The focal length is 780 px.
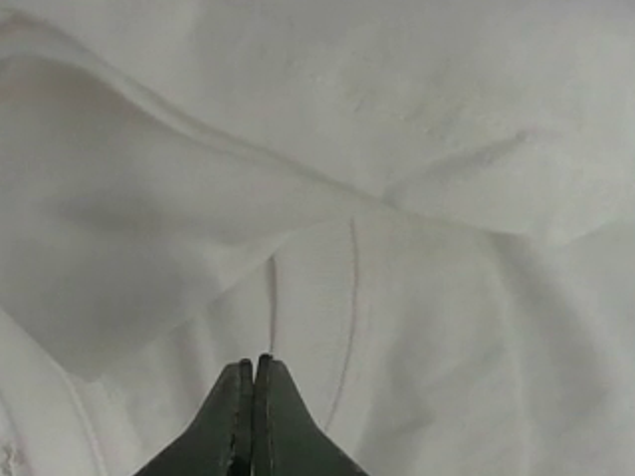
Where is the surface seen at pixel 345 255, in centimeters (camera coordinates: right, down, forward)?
(0.6, 0.4, 18.1)

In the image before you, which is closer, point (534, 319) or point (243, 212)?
point (243, 212)

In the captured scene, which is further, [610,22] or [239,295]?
[239,295]

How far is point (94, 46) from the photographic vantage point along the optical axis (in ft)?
0.446

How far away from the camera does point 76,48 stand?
136 mm

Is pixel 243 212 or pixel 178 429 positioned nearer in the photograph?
pixel 243 212

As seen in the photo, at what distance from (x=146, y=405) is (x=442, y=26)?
110 mm

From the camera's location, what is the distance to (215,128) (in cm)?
14.1

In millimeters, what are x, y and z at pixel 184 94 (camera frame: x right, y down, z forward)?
(-24, -25, 139)

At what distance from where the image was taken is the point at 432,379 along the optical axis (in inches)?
7.68

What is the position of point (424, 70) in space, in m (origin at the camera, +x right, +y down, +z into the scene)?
(0.019, -0.029, 0.140)

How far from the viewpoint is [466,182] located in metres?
0.145

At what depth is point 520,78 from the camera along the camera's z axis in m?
0.141

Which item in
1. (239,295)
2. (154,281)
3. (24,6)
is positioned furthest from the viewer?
(239,295)

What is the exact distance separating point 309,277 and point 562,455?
86 mm

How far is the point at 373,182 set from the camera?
0.471 ft

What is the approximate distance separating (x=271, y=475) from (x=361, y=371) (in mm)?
104

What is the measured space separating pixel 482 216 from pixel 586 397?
79 mm

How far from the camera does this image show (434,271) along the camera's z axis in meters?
0.186

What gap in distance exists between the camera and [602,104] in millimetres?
144

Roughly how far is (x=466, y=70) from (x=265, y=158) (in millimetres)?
39

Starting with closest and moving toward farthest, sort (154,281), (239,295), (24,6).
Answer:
1. (24,6)
2. (154,281)
3. (239,295)
